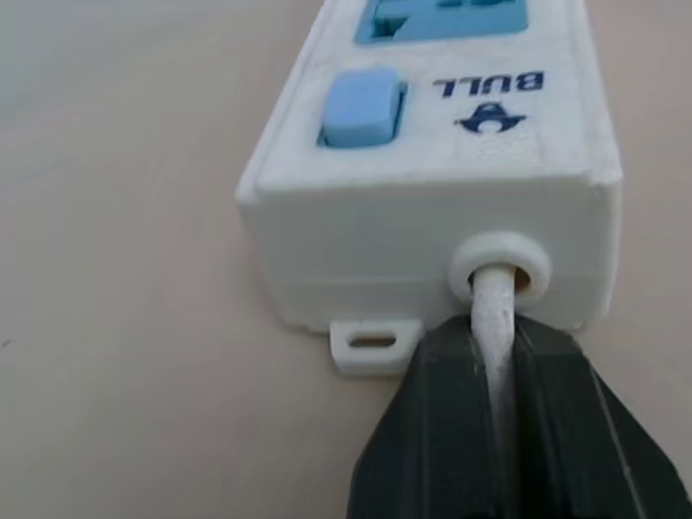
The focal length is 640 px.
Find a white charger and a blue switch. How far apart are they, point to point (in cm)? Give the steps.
White charger: pixel (434, 149), depth ≈ 9.1 cm
Blue switch: pixel (364, 101), depth ≈ 9.6 cm
Difference in the image plane ≈ 1.4 cm
Depth difference = 9.6 - 9.1 = 0.5 cm
Straight-line distance = sqrt(difference in the image plane^2 + depth difference^2) = sqrt(1.4^2 + 0.5^2) = 1.5 cm
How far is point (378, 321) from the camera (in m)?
0.108
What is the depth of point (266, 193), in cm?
9.2
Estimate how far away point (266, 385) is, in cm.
11.0
